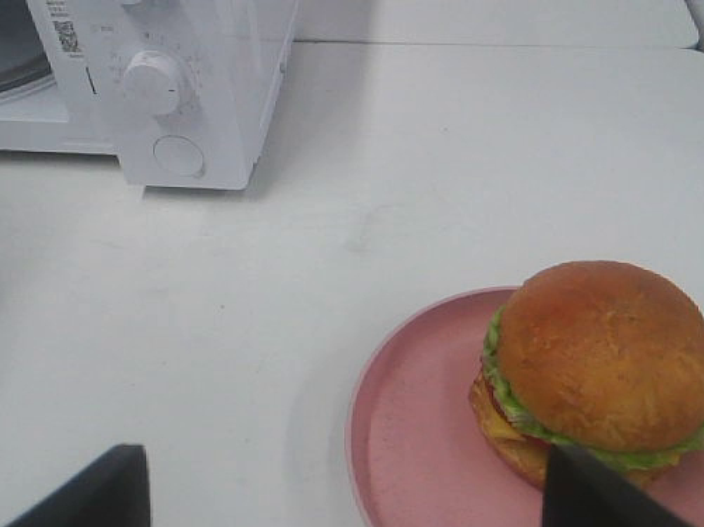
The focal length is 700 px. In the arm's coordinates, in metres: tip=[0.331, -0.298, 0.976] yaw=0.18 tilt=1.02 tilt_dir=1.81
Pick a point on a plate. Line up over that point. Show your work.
Plate: pixel (433, 492)
Going straight down, the gripper lands: below the picture
Error right in the picture ~ 0.028 m
Error up in the picture ~ 0.101 m
Picture right, in the arm's axes = (cos(yaw), sin(yaw)) = (cos(0.18), sin(0.18)) = (0.984, 0.179)
Picture up, in the arm's axes = (-sin(yaw), cos(yaw)) = (-0.179, 0.984)
Move = error right * picture right + error up * picture up = 0.028 * (0.984, 0.179) + 0.101 * (-0.179, 0.984) = (0.009, 0.104) m
Target = tip + move = (0.331, -0.298) + (0.009, 0.104) = (0.340, -0.194) m
Distance to move = sqrt(0.009**2 + 0.104**2) = 0.104 m
Already lined up (within 0.02 m)? 0.104 >= 0.02, so no
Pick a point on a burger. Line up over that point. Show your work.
Burger: pixel (602, 368)
Going straight down, the gripper lands: below the picture
Error right in the picture ~ 0.102 m
Error up in the picture ~ 0.118 m
Picture right, in the arm's axes = (cos(yaw), sin(yaw)) = (cos(0.18), sin(0.18)) = (0.984, 0.179)
Picture up, in the arm's axes = (-sin(yaw), cos(yaw)) = (-0.179, 0.984)
Move = error right * picture right + error up * picture up = 0.102 * (0.984, 0.179) + 0.118 * (-0.179, 0.984) = (0.079, 0.134) m
Target = tip + move = (0.331, -0.298) + (0.079, 0.134) = (0.410, -0.164) m
Distance to move = sqrt(0.079**2 + 0.134**2) = 0.156 m
Already lined up (within 0.02 m)? 0.156 >= 0.02, so no
